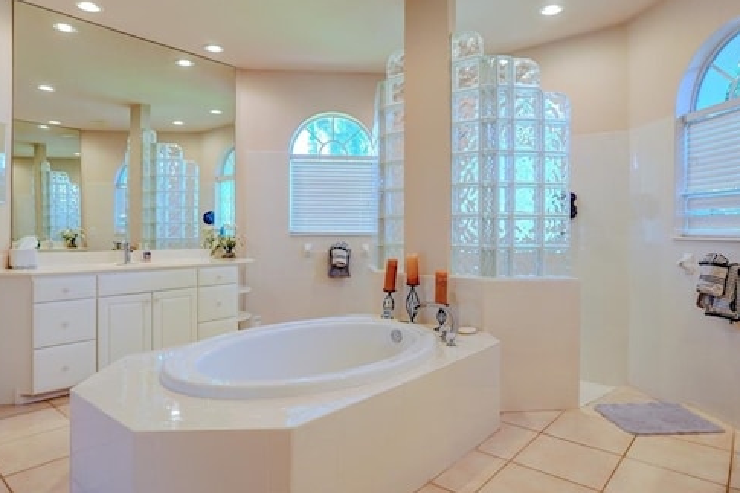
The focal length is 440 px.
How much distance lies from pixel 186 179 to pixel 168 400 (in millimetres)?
2829

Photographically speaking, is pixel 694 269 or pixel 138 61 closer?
pixel 694 269

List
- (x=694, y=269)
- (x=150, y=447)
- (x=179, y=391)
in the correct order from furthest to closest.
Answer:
1. (x=694, y=269)
2. (x=179, y=391)
3. (x=150, y=447)

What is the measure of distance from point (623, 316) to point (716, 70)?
165 centimetres

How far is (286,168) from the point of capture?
4072 mm

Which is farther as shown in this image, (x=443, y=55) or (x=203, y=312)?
(x=203, y=312)

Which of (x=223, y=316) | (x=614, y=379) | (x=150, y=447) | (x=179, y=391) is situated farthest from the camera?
(x=223, y=316)

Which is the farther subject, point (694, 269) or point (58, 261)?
point (58, 261)

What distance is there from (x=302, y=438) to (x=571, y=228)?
8.62ft

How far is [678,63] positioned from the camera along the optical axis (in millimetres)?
2536

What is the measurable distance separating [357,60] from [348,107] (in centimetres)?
47

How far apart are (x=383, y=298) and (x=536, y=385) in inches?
41.8

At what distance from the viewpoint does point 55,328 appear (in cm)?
280

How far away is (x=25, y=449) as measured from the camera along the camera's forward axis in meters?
2.24

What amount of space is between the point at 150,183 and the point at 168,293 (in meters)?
0.98

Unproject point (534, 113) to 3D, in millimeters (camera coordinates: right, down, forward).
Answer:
(985, -792, 2521)

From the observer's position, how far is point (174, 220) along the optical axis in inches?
152

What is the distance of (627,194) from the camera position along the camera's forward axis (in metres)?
2.96

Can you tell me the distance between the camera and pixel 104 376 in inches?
68.9

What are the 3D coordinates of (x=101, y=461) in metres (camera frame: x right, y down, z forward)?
(-0.84, 0.68, 1.45)

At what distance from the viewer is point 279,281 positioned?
4.07 metres

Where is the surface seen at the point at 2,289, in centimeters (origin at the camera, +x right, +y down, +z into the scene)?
(-215, 25, 271)

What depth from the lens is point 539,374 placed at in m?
2.58
